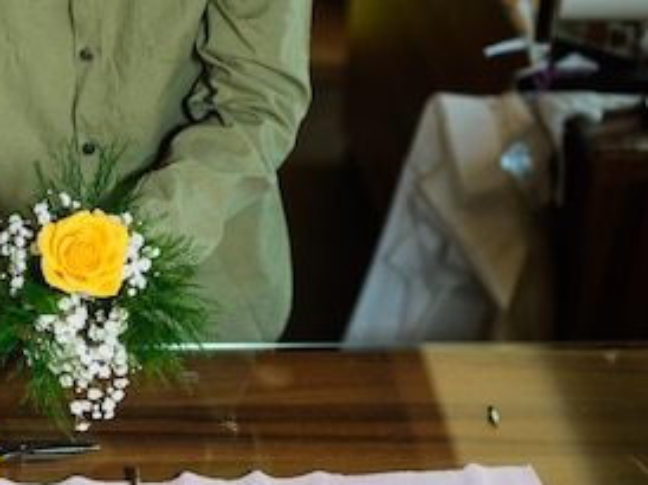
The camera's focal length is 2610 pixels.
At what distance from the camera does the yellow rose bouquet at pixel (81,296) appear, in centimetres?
roughly 204.1 centimetres
